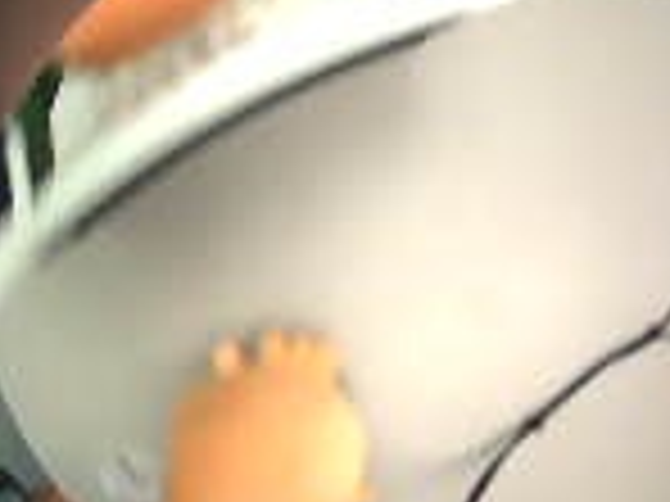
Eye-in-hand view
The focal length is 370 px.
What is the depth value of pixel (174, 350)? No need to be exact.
0.26 m.
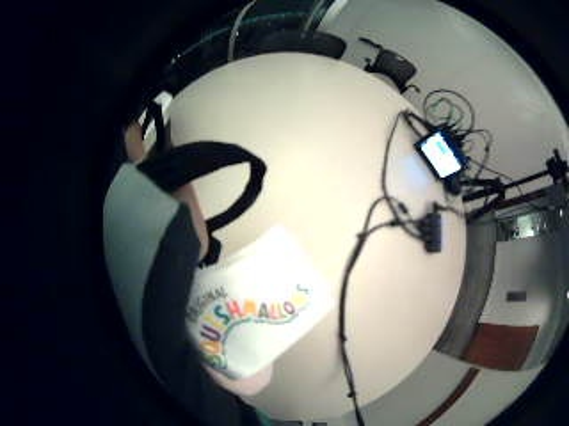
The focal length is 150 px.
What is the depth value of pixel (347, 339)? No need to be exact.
0.17 m.
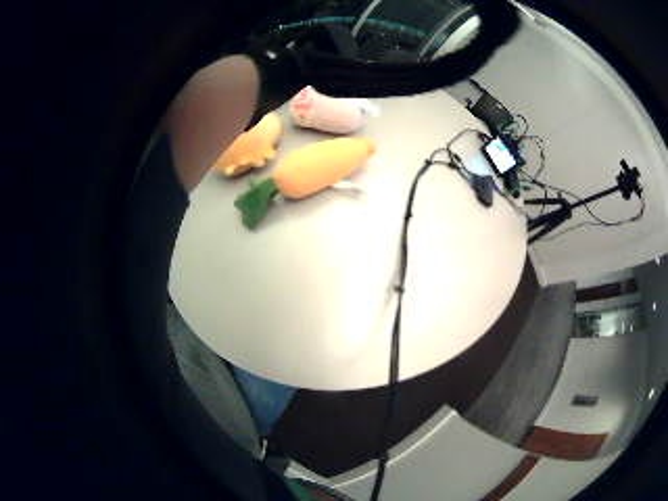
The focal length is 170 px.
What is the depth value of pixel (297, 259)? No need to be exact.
0.20 m.
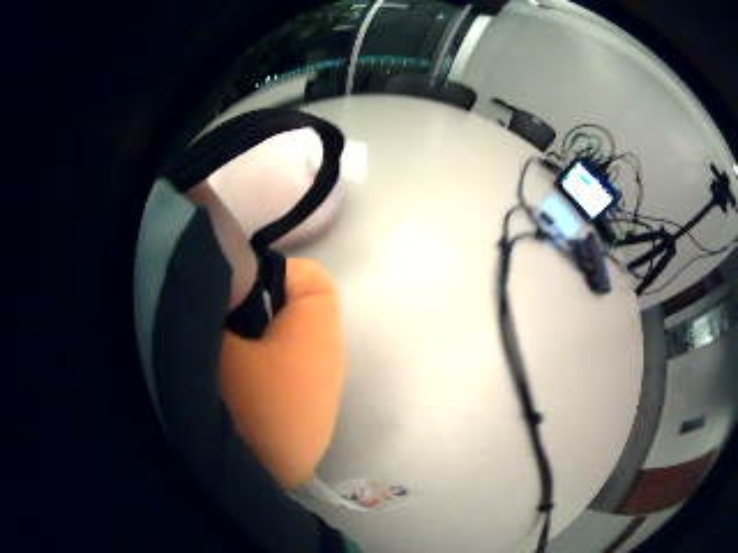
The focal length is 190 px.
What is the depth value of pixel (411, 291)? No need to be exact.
0.15 m.
